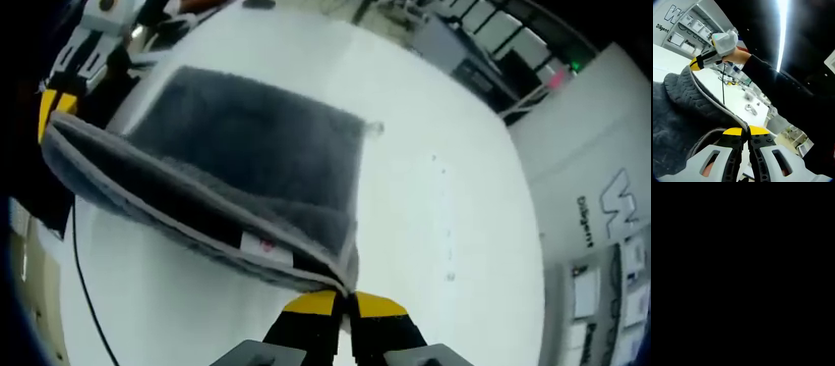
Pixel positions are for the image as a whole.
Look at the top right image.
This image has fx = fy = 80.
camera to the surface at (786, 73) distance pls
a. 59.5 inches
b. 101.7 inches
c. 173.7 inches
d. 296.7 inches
c.
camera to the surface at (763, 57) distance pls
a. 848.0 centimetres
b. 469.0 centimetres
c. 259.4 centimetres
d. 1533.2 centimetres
b.
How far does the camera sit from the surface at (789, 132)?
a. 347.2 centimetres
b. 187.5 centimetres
a.
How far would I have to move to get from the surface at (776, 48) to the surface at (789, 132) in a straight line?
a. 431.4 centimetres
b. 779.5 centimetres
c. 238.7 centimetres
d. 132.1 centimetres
a.
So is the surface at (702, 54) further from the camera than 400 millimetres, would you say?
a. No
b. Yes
a.
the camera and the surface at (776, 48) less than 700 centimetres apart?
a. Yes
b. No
a.
